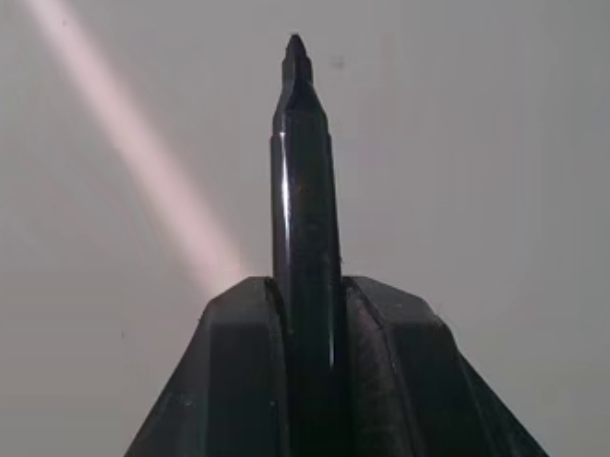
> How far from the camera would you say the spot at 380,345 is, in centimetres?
7.5 cm
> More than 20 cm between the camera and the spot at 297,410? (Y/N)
N
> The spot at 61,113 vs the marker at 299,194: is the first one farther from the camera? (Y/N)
Y
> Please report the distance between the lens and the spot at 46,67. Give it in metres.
0.242 m
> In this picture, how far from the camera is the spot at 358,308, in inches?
3.4 in
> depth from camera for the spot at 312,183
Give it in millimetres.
100 mm
